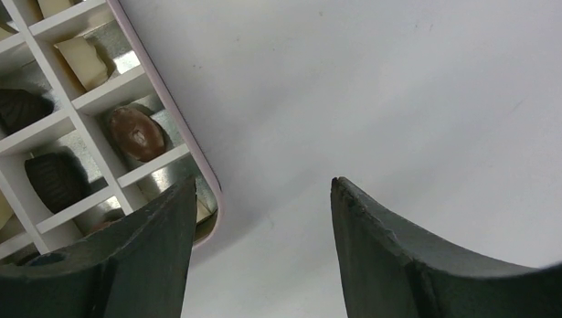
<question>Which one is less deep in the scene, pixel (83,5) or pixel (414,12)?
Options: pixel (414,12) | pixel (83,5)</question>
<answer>pixel (83,5)</answer>
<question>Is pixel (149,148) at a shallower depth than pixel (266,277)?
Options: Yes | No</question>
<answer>Yes</answer>
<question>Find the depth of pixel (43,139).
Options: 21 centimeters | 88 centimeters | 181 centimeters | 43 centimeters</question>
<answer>21 centimeters</answer>
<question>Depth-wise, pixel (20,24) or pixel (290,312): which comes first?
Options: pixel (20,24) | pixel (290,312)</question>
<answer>pixel (20,24)</answer>
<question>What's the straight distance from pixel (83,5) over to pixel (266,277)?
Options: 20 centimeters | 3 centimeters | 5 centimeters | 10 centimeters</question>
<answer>20 centimeters</answer>
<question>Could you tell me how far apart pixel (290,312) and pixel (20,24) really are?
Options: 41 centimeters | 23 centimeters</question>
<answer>23 centimeters</answer>
